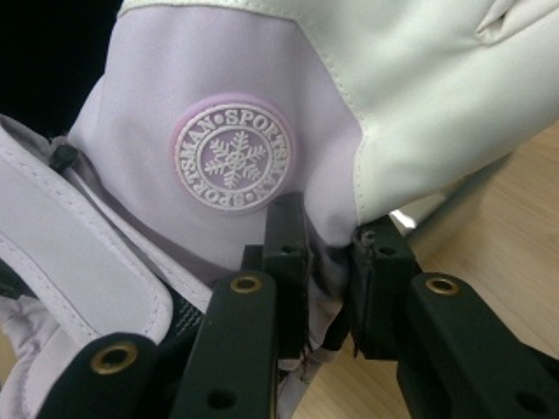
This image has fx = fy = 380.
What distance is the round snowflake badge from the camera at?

about 9.3 centimetres

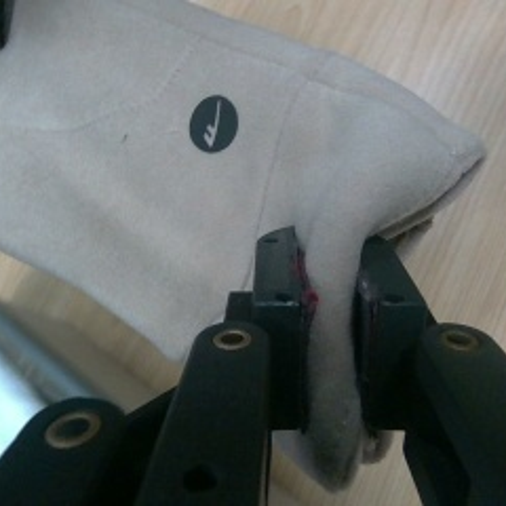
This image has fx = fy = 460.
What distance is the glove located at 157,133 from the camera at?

about 13.5 centimetres

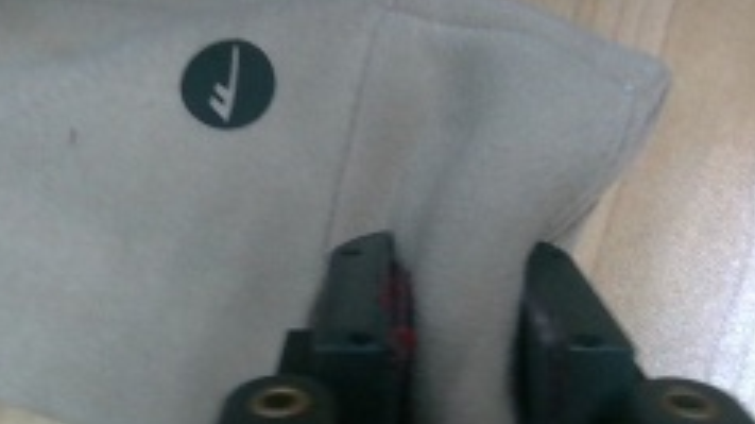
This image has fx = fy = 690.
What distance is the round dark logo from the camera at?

about 11.6 centimetres

